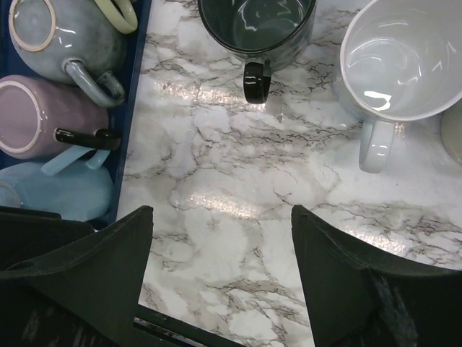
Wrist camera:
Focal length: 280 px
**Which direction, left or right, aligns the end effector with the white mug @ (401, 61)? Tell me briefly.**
With the gripper as reference, the white mug @ (401, 61) sits to the right.

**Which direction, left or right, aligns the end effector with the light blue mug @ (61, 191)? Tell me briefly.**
With the gripper as reference, the light blue mug @ (61, 191) sits to the left.

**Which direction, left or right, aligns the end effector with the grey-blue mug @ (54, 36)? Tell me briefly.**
With the gripper as reference, the grey-blue mug @ (54, 36) sits to the left.

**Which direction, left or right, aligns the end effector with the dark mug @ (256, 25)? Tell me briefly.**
With the gripper as reference, the dark mug @ (256, 25) sits to the right.

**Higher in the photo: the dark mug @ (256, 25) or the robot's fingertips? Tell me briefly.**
The dark mug @ (256, 25) is higher in the photo.

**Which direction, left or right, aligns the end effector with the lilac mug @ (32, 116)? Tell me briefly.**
With the gripper as reference, the lilac mug @ (32, 116) sits to the left.

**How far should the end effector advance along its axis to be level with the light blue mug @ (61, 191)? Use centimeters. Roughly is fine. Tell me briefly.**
To be level with the light blue mug @ (61, 191), the gripper must still advance 9 centimeters.

